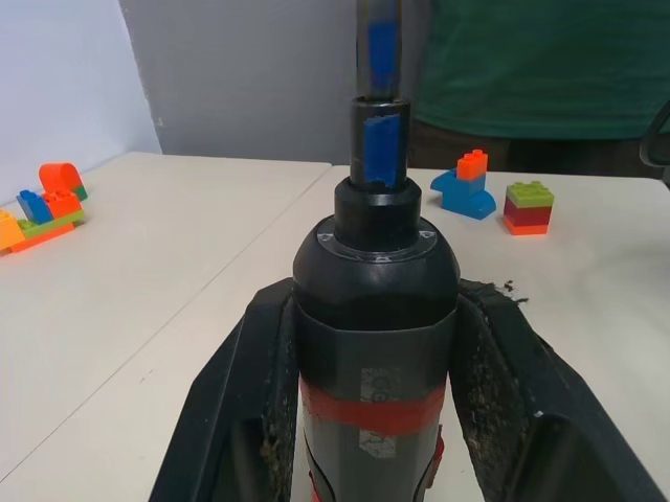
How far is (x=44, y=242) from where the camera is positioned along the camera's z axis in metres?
0.432

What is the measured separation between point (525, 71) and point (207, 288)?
48.8cm

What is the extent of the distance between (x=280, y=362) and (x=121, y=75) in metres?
0.787

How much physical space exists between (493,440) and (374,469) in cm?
3.2

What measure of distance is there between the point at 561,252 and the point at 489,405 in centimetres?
32.2

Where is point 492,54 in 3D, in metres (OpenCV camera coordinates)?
(0.209, -0.265, 0.546)

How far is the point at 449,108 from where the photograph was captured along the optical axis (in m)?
0.628

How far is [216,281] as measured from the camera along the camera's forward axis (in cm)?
34.5

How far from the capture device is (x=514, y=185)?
0.371m

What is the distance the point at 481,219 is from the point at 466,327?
0.346 metres

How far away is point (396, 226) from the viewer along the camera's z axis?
0.073 meters

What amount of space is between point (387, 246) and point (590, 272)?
30.8 cm

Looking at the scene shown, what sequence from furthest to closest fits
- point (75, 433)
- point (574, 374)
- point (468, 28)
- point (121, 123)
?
point (121, 123) > point (468, 28) > point (75, 433) > point (574, 374)

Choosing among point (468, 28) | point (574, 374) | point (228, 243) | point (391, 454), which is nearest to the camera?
point (574, 374)

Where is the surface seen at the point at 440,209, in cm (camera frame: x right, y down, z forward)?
(10.8, -4.5, 42.7)

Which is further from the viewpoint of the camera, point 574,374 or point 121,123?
point 121,123

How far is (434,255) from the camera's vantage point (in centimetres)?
7.5

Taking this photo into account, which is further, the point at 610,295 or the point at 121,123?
the point at 121,123

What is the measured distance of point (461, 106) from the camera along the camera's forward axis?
614 millimetres

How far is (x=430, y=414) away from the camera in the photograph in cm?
8.7

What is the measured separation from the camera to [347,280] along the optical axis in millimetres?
73

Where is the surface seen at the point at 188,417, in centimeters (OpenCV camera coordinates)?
(-2.2, 2.5, 6.1)

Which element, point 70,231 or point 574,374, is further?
point 70,231
